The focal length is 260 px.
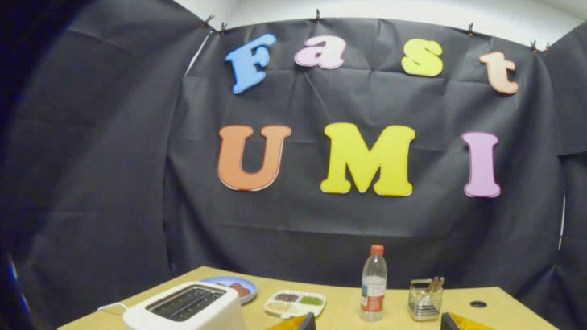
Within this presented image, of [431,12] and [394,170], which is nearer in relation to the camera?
[394,170]

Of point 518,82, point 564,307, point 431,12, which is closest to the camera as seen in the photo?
point 564,307

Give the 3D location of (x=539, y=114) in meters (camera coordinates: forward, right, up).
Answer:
(0.760, 1.047, 0.334)

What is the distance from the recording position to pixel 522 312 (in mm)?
382

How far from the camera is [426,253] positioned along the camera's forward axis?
83.3cm

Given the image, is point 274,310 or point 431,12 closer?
point 274,310

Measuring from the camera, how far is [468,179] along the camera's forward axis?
2.737ft

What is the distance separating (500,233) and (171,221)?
1422 mm

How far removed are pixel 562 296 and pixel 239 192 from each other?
1.475m

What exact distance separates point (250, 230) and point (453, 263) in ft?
2.726

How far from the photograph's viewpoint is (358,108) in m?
1.021

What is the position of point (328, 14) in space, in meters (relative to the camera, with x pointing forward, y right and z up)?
(1.204, 0.084, 0.960)

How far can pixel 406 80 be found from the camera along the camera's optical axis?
99.7 centimetres

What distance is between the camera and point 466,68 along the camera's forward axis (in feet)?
3.067

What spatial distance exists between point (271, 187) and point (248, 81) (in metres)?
0.590

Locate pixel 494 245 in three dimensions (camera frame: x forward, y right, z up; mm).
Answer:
(747, 778, -358)

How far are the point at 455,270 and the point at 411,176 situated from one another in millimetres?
479

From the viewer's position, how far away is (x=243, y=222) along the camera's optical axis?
1.023m

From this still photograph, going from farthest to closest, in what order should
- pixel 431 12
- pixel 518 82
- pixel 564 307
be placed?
pixel 431 12 > pixel 518 82 > pixel 564 307

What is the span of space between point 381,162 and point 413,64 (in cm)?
55.5

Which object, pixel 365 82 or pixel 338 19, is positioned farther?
pixel 338 19

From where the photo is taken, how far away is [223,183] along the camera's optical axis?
1076mm

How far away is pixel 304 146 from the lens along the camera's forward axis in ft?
3.421
